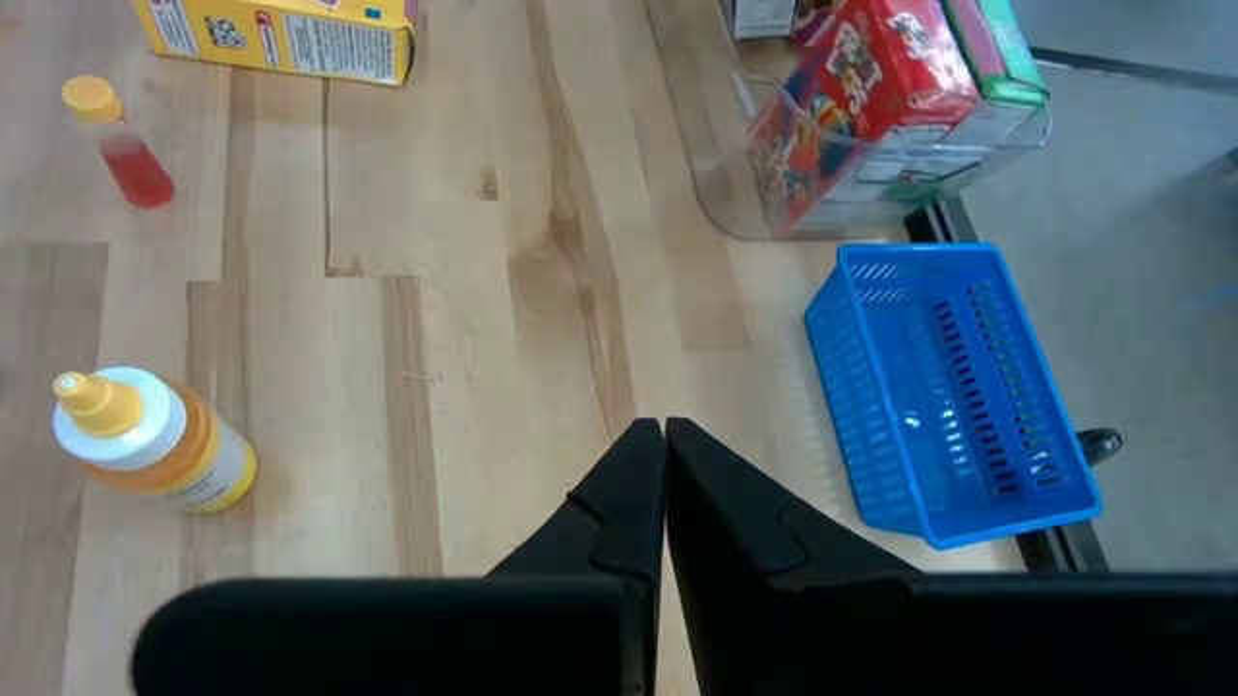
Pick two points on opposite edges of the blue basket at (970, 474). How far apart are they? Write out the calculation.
True size ≈ 11.6 cm
Edges: (834, 419), (1043, 360)
Apparent size = √((1043 - 834)² + (419 - 360)²) = 217 px
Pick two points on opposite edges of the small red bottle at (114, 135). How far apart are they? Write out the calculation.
True size ≈ 6.4 cm
Edges: (79, 78), (158, 205)
Apparent size = √((158 - 79)² + (205 - 78)²) = 150 px
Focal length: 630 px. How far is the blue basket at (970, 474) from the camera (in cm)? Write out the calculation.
Depth = focal length · true size / apparent size = 630 · 11.6 / 217 = 33.7 cm
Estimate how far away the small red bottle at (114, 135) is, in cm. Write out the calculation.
Depth = focal length · true size / apparent size = 630 · 6.4 / 150 = 26.9 cm
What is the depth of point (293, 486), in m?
0.265
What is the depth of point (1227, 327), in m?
1.606
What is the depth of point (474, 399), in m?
0.300
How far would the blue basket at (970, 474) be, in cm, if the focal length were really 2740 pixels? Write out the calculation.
Depth = focal length · true size / apparent size = 2740 · 11.6 / 217 = 146.5 cm
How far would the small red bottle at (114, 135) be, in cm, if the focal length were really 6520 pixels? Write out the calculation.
Depth = focal length · true size / apparent size = 6520 · 6.4 / 150 = 278.2 cm
